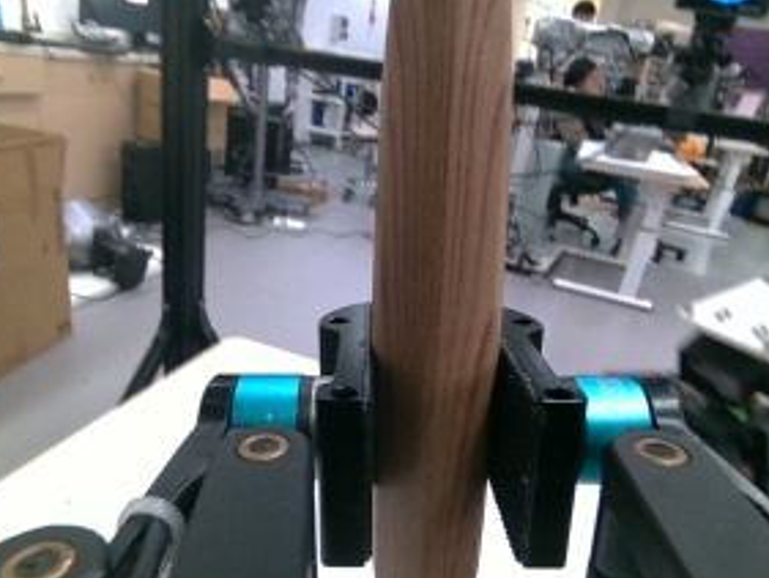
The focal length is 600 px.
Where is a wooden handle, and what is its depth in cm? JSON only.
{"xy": [441, 217], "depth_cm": 8.0}
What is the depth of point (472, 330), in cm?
8.5
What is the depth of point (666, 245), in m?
3.94
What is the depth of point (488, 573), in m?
0.49
